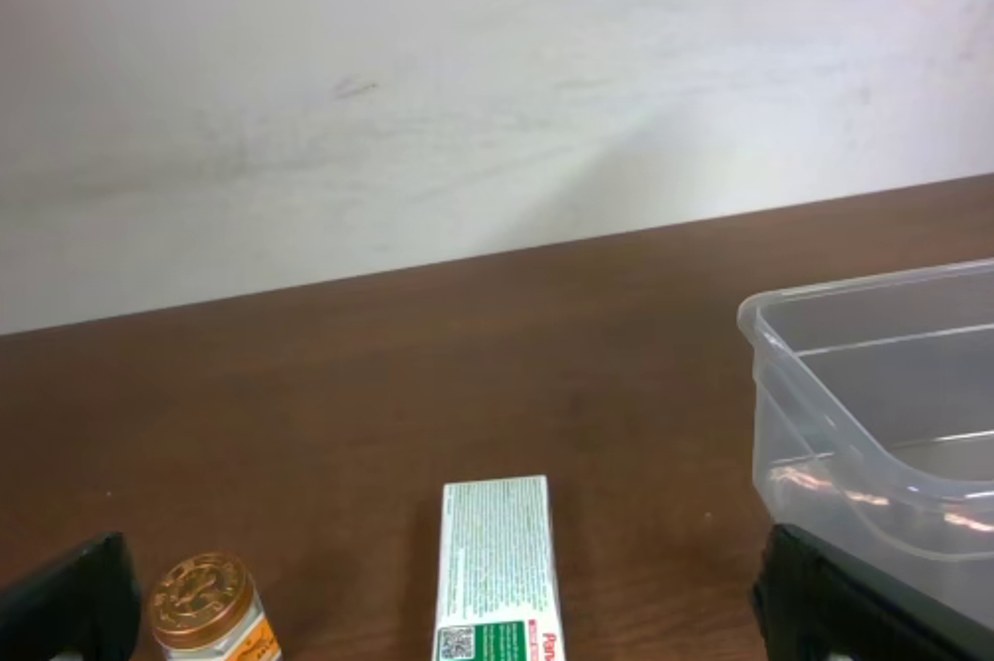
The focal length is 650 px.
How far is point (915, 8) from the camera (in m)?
0.55
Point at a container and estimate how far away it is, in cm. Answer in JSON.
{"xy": [919, 365], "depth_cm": 30.6}
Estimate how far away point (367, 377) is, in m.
0.47
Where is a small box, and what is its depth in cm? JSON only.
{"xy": [497, 620], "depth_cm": 24.6}
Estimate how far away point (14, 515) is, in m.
0.39
